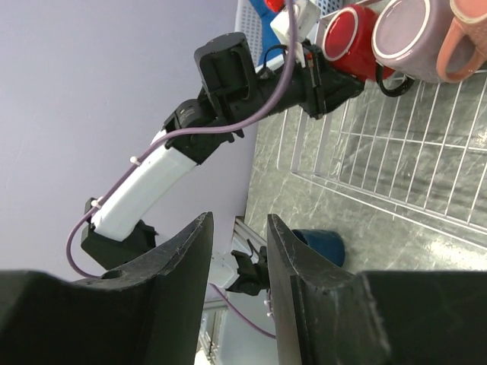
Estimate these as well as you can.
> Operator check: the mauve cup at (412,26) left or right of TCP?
It's right for the mauve cup at (412,26).
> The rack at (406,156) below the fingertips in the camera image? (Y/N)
N.
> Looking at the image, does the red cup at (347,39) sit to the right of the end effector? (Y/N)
Y.
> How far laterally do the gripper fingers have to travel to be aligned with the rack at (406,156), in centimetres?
Roughly 24.2 centimetres to the right.
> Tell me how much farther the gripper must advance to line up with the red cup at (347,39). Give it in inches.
12.5 inches along the approach axis.
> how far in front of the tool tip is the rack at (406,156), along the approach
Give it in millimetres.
237 millimetres along the approach axis.
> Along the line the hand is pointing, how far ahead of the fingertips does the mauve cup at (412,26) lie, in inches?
Still 9.5 inches.
